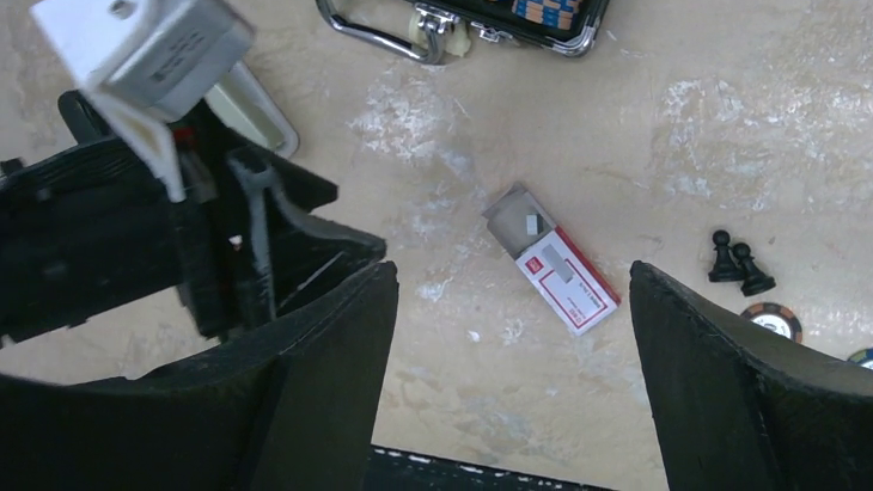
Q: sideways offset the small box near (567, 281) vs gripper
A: 3.7 centimeters right
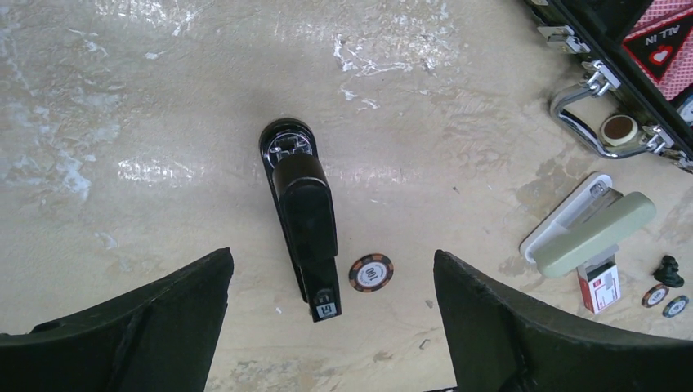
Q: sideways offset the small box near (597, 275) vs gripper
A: 27.8 centimeters right
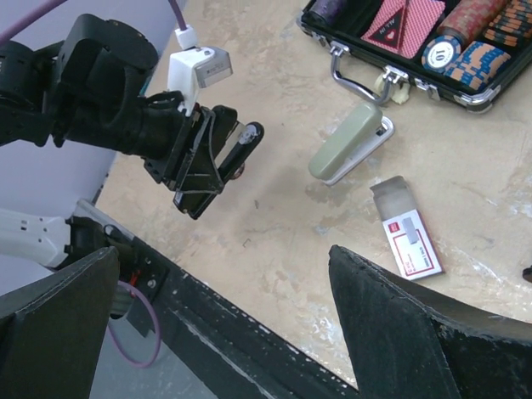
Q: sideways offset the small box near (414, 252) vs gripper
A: 19.2 centimeters right
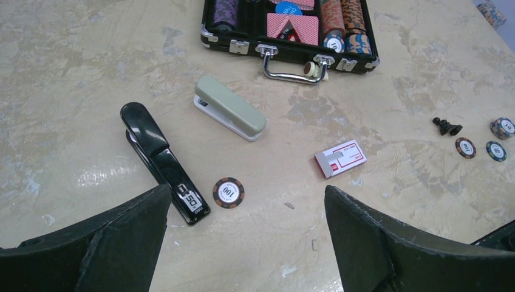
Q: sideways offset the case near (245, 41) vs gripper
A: 1.5 centimeters left
